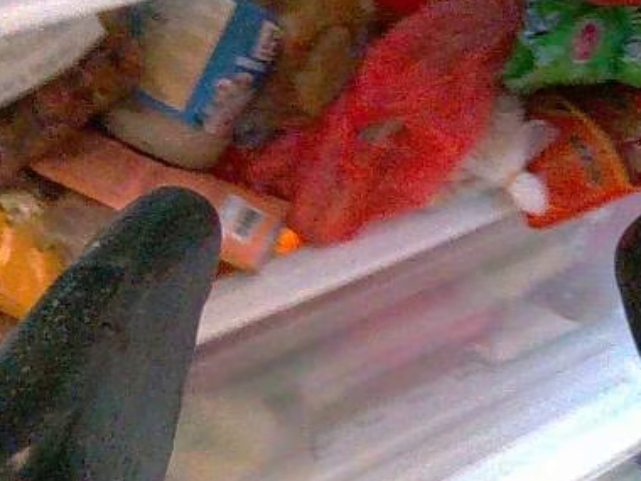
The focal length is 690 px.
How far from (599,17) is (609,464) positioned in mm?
430

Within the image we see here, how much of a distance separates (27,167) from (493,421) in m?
0.455

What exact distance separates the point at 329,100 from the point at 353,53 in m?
0.028

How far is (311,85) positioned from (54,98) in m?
0.127

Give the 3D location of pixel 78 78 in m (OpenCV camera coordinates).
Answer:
(-0.100, -0.067, 0.292)

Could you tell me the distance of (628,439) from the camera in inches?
25.17

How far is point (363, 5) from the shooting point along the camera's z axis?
0.354m

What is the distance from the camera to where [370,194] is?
382 mm

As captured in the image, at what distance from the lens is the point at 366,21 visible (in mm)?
360

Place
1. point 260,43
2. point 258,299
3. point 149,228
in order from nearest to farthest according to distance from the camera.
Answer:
1. point 149,228
2. point 260,43
3. point 258,299

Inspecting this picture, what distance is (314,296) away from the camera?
0.401 metres

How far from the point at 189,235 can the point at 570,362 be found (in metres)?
0.577

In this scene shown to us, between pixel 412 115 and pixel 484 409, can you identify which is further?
pixel 484 409

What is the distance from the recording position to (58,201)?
0.349 metres

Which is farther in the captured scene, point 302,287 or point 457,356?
point 457,356

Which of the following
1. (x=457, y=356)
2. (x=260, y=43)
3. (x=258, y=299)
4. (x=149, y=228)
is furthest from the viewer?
(x=457, y=356)

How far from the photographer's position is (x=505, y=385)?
0.588 m

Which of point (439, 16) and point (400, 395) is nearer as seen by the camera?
point (439, 16)

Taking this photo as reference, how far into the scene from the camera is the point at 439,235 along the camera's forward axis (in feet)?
1.309

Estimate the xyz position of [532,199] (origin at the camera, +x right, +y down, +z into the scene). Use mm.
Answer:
(120, -23, 386)

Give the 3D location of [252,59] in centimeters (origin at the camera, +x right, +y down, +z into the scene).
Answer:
(-3.2, -8.5, 32.7)

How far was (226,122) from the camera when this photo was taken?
34.9 centimetres

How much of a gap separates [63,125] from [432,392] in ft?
1.190
